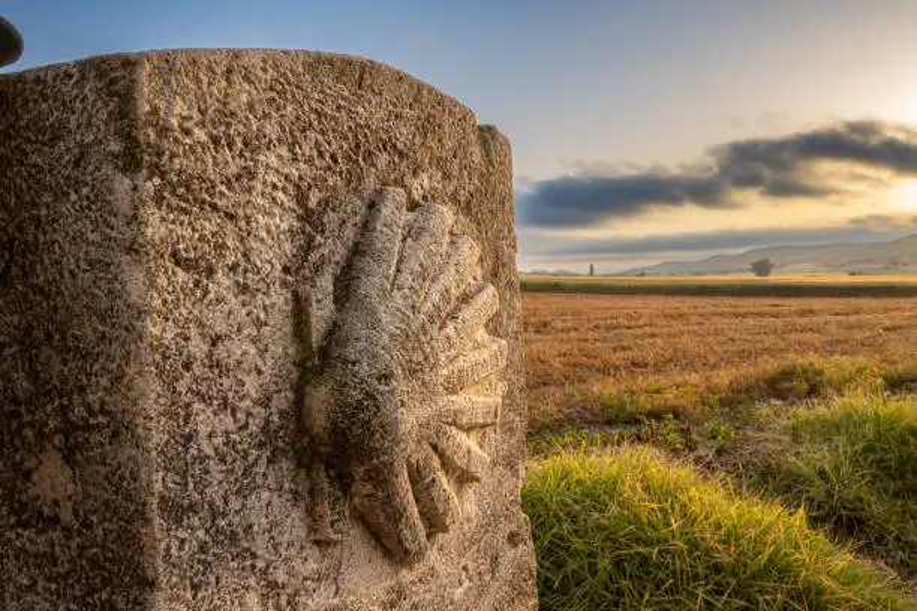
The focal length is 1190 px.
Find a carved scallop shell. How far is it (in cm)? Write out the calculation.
Pixel: (400, 375)
Edges: (391, 551), (403, 195)
Size in the image = √((403 − 391)² + (551 − 195)²) = 356 px
True size ≈ 24.0 cm
Depth = focal length × true size / size in the image = 1190 × 24.0 / 356 = 80.2 cm
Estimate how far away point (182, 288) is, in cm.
72.9
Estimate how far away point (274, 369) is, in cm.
76.5
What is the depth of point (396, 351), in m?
0.788
